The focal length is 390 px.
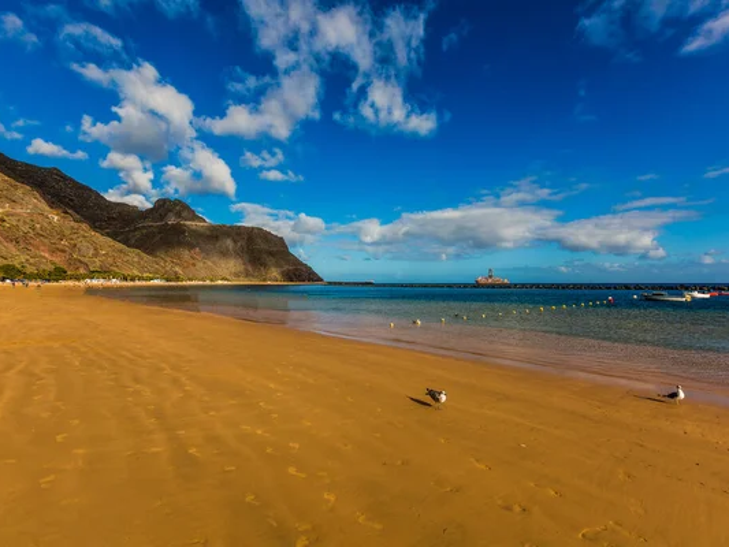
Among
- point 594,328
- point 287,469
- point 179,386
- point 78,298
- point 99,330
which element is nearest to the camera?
point 287,469

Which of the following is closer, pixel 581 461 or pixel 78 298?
pixel 581 461

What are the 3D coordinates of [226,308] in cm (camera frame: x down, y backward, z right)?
(407, -4451, -1580)

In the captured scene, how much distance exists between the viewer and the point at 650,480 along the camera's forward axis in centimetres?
580

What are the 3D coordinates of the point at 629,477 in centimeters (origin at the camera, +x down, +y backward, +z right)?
(314, -585, 407)

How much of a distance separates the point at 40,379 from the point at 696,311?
211 ft

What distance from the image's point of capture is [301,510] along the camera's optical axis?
4.59 metres

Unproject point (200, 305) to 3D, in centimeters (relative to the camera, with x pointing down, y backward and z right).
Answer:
(397, -4708, -1984)

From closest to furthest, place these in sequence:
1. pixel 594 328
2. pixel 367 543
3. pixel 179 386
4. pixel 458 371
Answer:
pixel 367 543 < pixel 179 386 < pixel 458 371 < pixel 594 328

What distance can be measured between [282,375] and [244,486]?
641 centimetres

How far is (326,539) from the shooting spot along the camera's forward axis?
409 centimetres

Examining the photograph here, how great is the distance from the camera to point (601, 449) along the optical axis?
692 centimetres

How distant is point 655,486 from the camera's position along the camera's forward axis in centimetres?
564

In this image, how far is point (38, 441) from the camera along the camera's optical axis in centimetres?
600

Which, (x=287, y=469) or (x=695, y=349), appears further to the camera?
(x=695, y=349)

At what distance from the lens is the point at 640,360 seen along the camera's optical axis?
56.0 ft

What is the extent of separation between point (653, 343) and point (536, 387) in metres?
15.7

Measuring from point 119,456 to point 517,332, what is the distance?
986 inches

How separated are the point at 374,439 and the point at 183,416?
368 centimetres

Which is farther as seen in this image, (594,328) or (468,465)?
(594,328)

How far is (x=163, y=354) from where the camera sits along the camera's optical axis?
1329 centimetres

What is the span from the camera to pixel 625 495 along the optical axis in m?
5.33

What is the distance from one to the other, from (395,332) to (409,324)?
5.63 m
